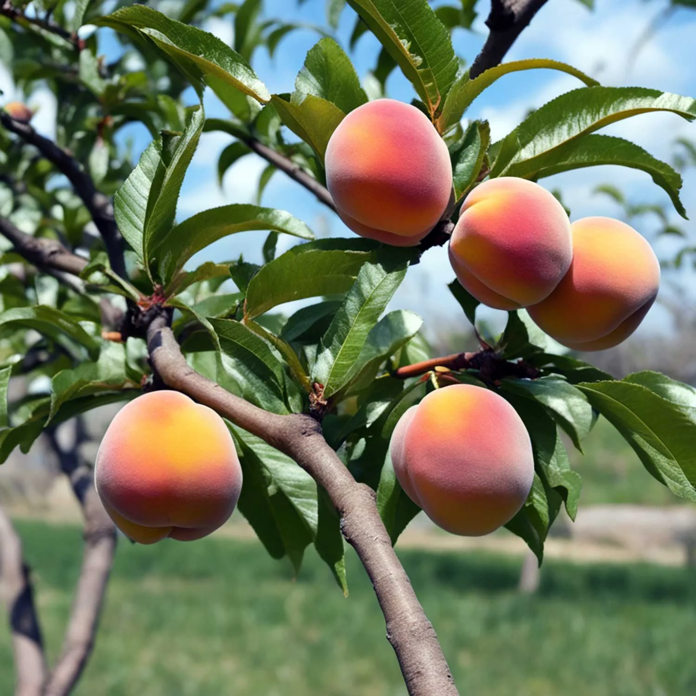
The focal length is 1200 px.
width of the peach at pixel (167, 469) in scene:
7.1 centimeters
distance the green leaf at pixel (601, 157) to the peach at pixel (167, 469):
25.5 centimeters
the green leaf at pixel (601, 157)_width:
2.7 centimeters
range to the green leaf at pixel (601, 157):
57.7 centimeters
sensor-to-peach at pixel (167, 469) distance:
55.5 centimeters
